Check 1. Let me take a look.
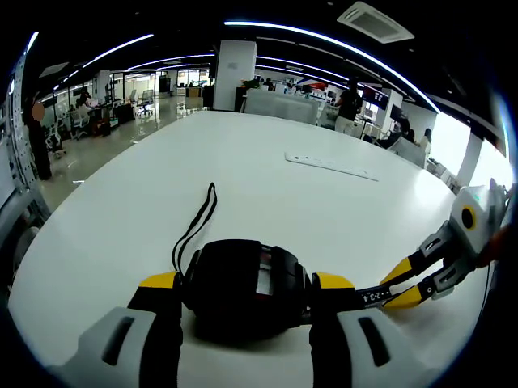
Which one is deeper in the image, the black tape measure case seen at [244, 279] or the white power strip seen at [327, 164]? The white power strip
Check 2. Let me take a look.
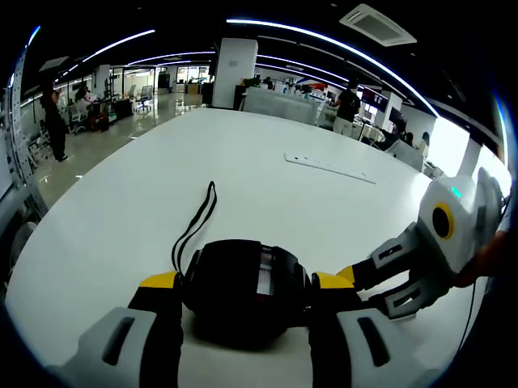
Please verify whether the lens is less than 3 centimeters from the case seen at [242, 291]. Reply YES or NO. NO
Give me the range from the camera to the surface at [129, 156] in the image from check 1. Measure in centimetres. About 34.3 centimeters
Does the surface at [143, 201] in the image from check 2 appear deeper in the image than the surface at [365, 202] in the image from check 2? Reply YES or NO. NO
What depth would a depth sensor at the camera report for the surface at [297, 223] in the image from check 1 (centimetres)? About 23.5 centimeters
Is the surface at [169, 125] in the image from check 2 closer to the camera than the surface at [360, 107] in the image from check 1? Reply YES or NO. YES
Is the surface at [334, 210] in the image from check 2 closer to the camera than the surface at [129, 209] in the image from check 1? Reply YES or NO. NO
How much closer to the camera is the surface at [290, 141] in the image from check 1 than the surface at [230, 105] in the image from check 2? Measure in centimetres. 400.4 centimeters
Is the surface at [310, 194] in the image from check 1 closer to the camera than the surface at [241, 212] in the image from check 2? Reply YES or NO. NO
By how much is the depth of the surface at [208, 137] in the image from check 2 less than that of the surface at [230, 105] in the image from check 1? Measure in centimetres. 408.1 centimeters
